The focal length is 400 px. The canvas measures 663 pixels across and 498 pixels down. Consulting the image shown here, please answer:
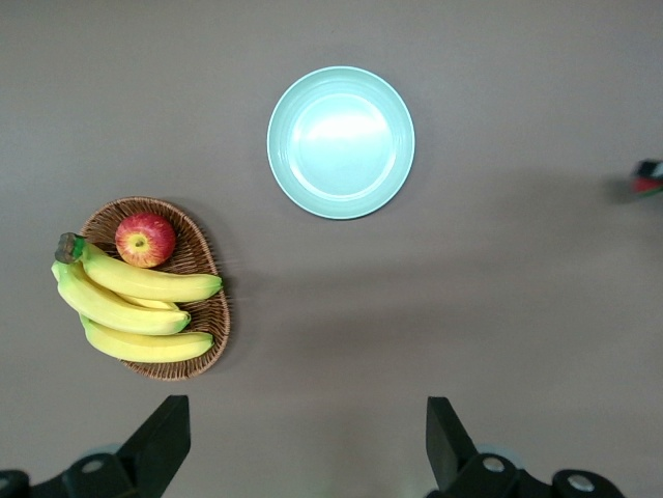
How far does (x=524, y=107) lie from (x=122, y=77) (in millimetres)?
550

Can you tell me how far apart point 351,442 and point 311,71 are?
557 mm

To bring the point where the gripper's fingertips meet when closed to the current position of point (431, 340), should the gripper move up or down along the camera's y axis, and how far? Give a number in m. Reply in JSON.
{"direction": "down", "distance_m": 0.067}

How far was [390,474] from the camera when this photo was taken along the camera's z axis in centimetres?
64.3

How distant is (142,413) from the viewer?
0.65 m

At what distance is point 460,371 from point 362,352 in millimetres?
151

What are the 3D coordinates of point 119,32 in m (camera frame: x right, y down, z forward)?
(-0.294, -0.301, 0.543)

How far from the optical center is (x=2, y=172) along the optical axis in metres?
0.59

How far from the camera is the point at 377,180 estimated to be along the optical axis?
553 mm

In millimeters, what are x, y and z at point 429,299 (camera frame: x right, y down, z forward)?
(138, 67, 585)

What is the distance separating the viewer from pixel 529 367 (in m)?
0.59

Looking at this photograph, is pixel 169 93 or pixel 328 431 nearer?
pixel 169 93

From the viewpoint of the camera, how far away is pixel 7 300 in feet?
2.06

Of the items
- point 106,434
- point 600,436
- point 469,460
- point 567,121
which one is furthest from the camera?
point 106,434

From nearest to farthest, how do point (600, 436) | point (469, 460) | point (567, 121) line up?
point (469, 460) → point (567, 121) → point (600, 436)

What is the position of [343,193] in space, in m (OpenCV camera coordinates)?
(0.012, -0.083, 0.560)

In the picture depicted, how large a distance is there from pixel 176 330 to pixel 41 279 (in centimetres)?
25.3

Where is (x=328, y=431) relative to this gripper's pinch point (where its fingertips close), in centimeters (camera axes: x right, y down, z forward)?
(0.1, 21.9, 47.1)

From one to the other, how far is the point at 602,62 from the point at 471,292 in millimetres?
343

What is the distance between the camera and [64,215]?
0.59 m

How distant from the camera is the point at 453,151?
1.793ft

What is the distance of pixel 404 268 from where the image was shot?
580 millimetres

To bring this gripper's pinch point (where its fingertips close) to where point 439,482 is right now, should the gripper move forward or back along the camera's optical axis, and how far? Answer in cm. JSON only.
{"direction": "back", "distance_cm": 3.0}

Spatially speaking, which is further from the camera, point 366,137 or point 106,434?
point 106,434

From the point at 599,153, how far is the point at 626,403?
0.37 m

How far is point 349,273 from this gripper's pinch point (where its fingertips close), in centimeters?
42.4

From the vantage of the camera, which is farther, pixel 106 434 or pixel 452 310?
pixel 106 434
